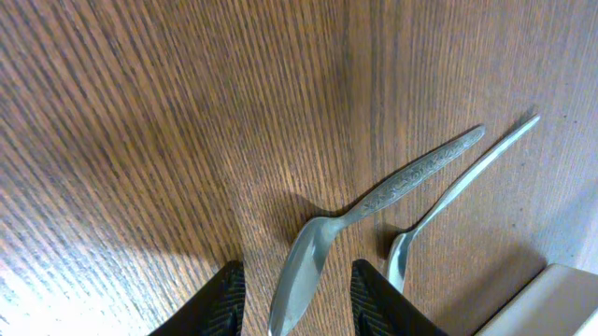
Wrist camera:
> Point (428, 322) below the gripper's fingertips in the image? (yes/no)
Yes.
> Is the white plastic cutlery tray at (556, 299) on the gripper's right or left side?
Easy: right.
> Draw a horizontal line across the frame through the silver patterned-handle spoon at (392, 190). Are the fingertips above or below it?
In the frame, the fingertips are below the silver patterned-handle spoon at (392, 190).
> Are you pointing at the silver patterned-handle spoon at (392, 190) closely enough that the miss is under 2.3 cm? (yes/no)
No.
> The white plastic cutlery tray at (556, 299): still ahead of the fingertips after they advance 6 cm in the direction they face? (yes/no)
Yes.
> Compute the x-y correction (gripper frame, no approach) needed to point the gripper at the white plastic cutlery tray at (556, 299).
Shift 204 mm right and 125 mm down.
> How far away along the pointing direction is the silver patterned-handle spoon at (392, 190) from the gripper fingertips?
Still 37 mm.
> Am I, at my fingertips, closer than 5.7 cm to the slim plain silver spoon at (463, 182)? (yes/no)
No.
